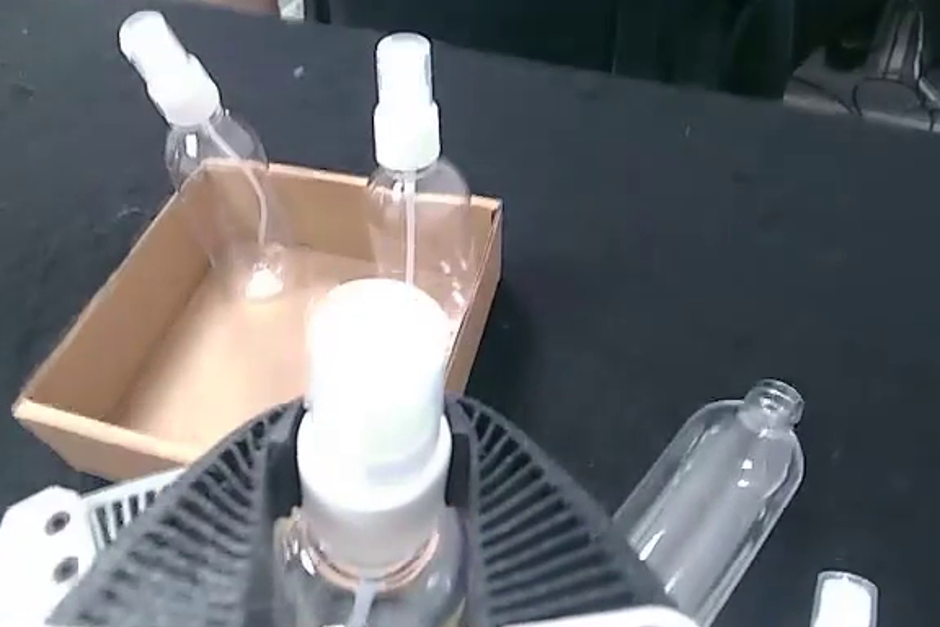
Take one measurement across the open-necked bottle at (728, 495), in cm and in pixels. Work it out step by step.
True size ~ 4.6 cm
Opposite edges: (663, 452), (774, 526)
Size in the image = sqrt((774 - 663)**2 + (526 - 452)**2) = 133 px
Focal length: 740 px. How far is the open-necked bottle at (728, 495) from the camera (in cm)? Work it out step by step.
Depth = focal length * true size / size in the image = 740 * 4.6 / 133 = 25.6 cm
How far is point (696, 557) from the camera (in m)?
0.241
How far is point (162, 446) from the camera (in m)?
0.263
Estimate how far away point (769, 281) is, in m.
0.317
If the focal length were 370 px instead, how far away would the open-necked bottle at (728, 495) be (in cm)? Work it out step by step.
Depth = focal length * true size / size in the image = 370 * 4.6 / 133 = 12.8 cm
